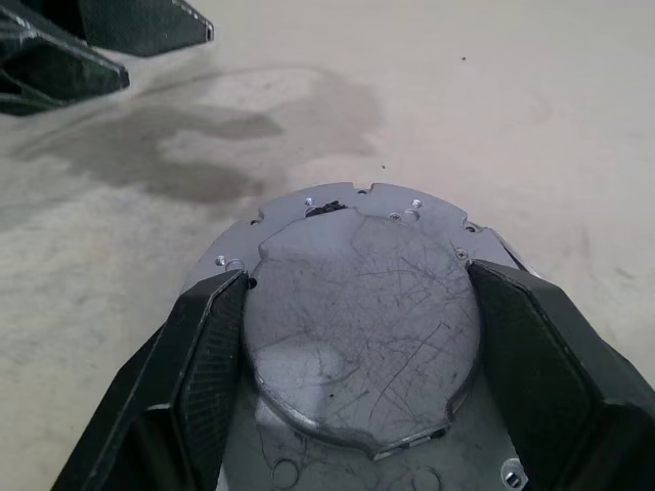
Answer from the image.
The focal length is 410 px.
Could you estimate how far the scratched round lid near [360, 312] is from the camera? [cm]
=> Close to 9.4 centimetres.
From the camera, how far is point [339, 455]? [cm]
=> Roughly 7.9 centimetres.
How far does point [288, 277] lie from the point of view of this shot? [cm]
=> 10.1 centimetres from the camera.
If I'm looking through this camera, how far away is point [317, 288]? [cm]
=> 9.9 centimetres.
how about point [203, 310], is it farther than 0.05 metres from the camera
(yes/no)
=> Yes
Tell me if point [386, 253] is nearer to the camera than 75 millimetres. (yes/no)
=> No
